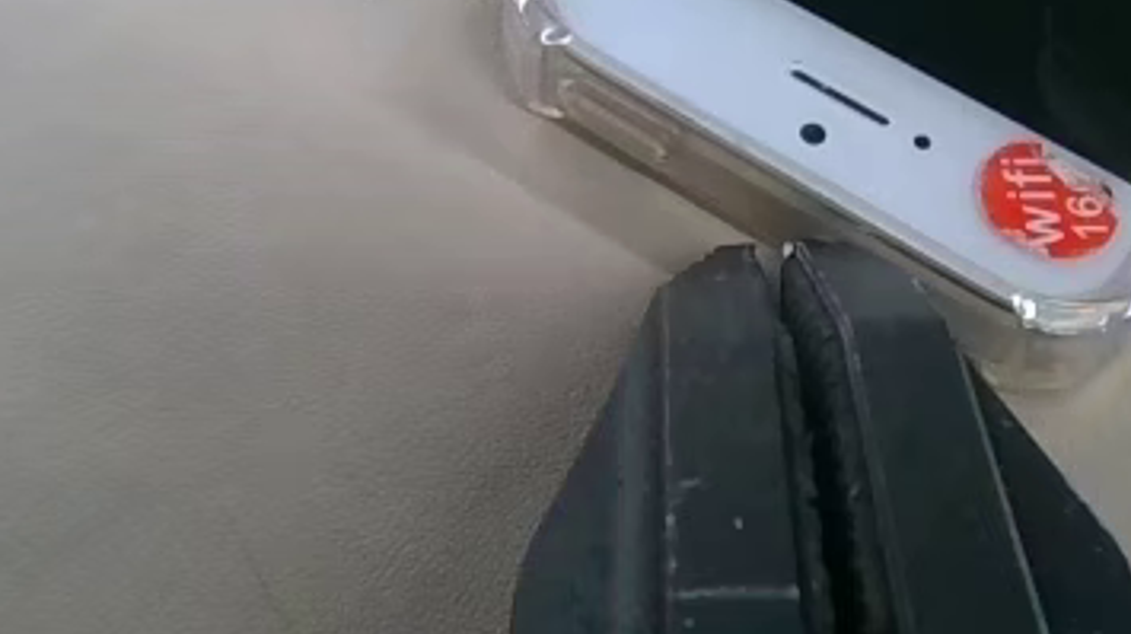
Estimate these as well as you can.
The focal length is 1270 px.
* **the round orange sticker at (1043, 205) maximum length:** 1 cm
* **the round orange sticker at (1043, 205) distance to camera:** 10 cm
